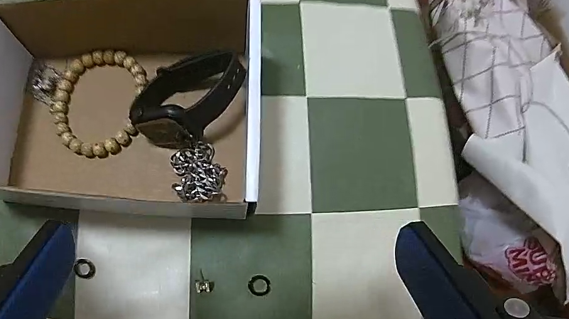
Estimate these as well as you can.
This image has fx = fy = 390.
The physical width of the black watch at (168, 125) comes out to 2.9in.
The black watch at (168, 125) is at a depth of 9.0in.
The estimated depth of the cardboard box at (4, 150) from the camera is 9.5in.
